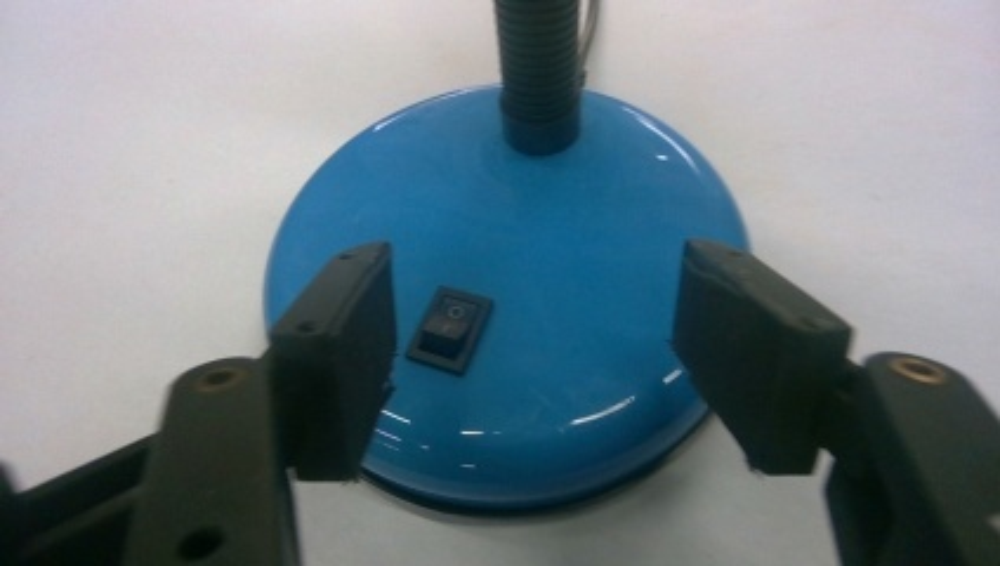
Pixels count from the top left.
How wide is the black rocker switch @ [446, 338], for grasping purposes?
14 mm
I'd like the real length of the black rocker switch @ [446, 338], please.
20 mm
Estimate depth: the black rocker switch @ [446, 338].
120 mm
